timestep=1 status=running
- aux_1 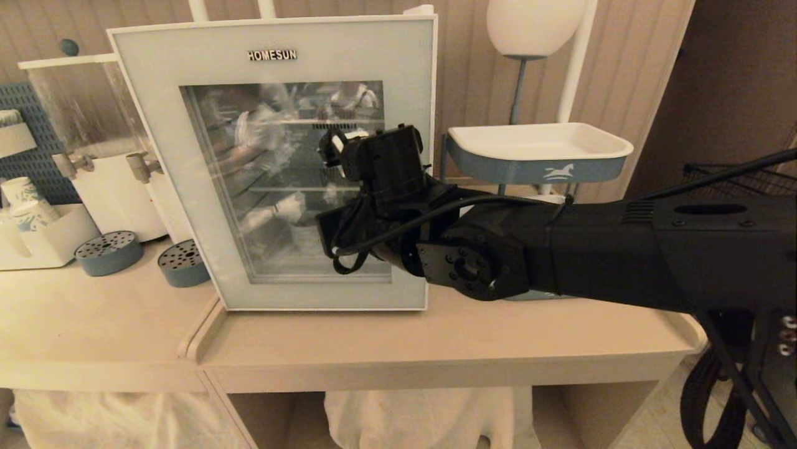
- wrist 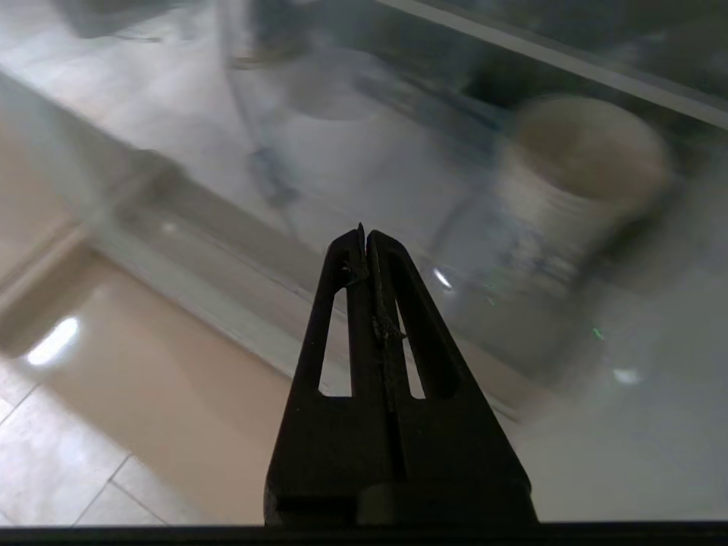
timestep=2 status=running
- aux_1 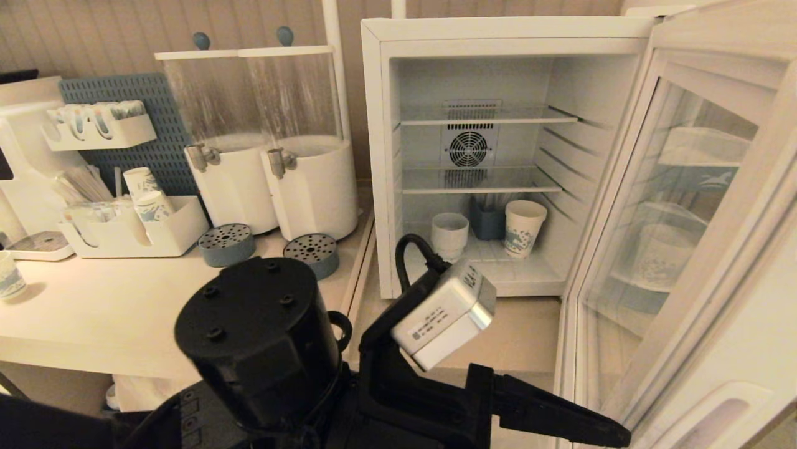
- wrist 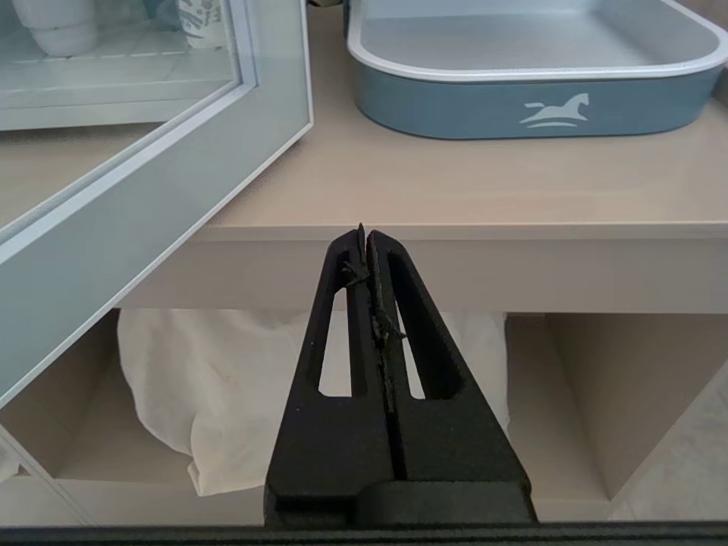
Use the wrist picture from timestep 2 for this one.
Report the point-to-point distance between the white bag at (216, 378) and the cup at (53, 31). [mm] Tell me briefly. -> Just about 440 millimetres.
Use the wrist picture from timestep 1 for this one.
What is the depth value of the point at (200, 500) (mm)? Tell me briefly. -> About 300 millimetres from the camera.
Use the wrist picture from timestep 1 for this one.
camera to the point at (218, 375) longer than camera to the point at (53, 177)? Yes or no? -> no
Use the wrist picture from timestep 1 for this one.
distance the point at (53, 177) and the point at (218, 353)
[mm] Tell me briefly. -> About 246 millimetres.
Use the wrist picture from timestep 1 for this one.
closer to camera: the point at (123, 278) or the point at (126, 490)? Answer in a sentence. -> That's the point at (126, 490).
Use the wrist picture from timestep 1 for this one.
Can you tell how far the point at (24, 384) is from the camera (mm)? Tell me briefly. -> Approximately 333 millimetres.
